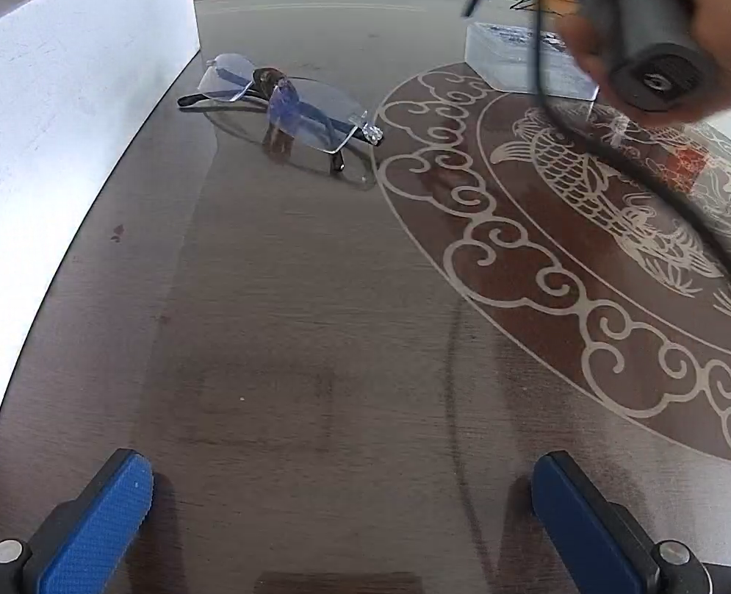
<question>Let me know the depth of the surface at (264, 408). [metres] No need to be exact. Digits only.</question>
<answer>0.12</answer>
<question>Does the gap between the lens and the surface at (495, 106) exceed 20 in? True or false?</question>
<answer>false</answer>
